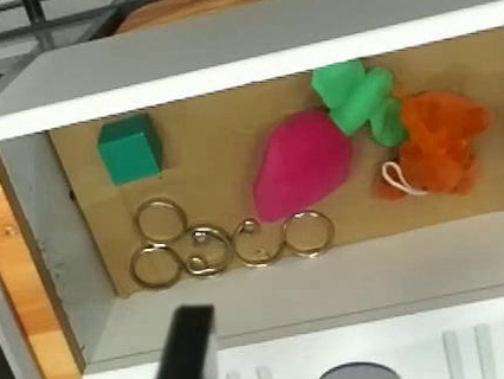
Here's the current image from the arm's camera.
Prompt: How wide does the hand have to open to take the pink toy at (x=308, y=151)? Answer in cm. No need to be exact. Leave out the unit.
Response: 7

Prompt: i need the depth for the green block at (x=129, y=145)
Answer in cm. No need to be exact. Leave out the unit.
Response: 53

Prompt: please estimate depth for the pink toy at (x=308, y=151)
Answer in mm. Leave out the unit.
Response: 519

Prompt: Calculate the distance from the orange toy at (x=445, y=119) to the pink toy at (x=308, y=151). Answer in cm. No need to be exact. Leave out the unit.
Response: 8

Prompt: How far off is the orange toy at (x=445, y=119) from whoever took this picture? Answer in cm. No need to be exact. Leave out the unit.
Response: 51

